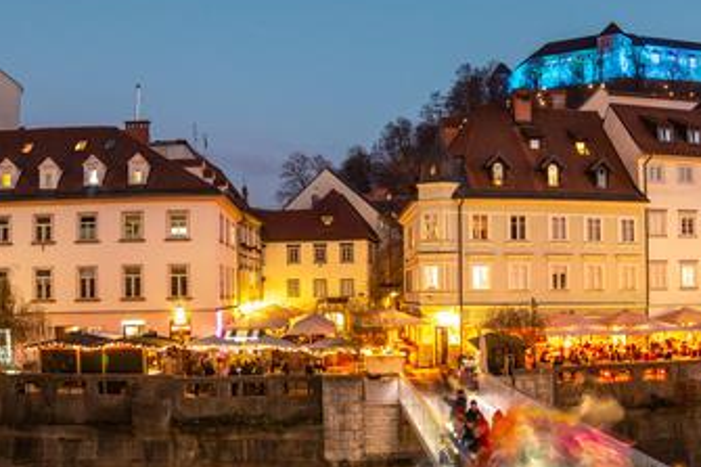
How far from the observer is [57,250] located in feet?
137

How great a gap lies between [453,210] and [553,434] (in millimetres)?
34311

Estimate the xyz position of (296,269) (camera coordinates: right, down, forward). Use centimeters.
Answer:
(-375, 255, 5310)

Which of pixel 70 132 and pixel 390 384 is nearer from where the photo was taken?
pixel 390 384

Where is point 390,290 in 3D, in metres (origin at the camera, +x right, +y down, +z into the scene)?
(2.87, 4.16, 55.29)

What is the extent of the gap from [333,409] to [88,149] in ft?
87.9

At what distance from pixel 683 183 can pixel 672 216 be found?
207 centimetres

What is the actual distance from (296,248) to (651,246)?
23.0 metres

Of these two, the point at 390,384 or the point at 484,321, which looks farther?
the point at 484,321

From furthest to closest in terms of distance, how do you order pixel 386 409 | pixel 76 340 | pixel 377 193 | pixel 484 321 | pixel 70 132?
1. pixel 377 193
2. pixel 70 132
3. pixel 484 321
4. pixel 76 340
5. pixel 386 409

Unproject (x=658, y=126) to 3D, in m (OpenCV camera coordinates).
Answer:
(17.94, -6.10, 45.80)

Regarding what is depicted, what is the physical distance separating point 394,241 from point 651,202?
879 inches

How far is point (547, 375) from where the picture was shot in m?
26.3

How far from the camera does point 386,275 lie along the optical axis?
57838 mm

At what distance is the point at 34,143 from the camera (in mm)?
46444

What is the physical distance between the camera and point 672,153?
144 ft

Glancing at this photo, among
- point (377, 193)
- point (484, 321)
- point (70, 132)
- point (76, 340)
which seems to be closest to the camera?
point (76, 340)

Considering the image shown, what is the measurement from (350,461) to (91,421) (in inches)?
353

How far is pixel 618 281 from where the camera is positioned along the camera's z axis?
1671 inches

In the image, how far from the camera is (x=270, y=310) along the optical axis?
35.5 m

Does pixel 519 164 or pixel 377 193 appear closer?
pixel 519 164

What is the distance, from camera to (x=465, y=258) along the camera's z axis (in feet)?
133

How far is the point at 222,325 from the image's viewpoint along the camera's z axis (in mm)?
41964
